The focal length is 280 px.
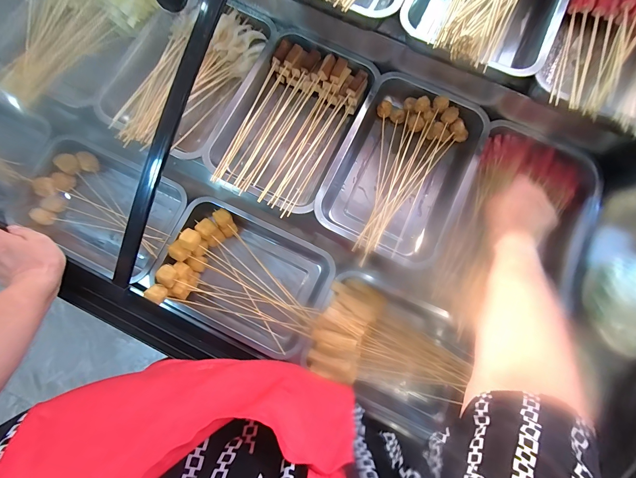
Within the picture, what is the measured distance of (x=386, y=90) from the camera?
0.516m

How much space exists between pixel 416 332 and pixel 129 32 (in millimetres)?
733

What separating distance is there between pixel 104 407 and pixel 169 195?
467 mm

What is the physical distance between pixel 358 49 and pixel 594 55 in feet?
1.140

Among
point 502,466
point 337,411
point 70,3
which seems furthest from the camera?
point 70,3

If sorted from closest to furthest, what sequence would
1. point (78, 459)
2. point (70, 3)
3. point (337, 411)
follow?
point (78, 459) < point (337, 411) < point (70, 3)

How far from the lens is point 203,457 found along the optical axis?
191 mm

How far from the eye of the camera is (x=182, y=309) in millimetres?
523

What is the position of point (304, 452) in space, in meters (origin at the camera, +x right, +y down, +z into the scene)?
(-0.009, 0.145, 0.190)

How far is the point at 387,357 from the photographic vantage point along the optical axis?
1.672 feet

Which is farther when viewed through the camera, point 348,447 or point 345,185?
point 345,185

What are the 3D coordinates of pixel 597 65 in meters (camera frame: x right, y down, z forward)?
(0.395, -0.246, 0.397)

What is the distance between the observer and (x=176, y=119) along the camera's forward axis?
0.331m

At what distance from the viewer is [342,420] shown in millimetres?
243

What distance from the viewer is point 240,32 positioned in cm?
49.7

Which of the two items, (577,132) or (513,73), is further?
(577,132)

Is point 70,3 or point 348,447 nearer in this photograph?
point 348,447

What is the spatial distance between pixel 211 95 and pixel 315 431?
53.3cm

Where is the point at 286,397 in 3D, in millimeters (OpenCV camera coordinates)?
(-25, 125, 222)

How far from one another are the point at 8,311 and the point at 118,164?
34.8cm

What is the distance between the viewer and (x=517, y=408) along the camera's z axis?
22.8 centimetres

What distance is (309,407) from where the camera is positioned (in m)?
0.231

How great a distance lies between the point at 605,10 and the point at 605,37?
48 mm
